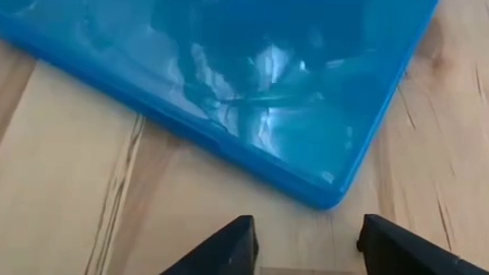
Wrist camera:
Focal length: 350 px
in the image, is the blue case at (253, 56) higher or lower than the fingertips The blue case at (253, 56) is higher in the image.
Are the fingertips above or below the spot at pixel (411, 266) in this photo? In the photo, the fingertips are above the spot at pixel (411, 266).
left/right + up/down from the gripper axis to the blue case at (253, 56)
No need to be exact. Shift 2 cm to the left and 5 cm up.
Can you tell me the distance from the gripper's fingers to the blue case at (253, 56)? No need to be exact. 6 cm in a straight line.
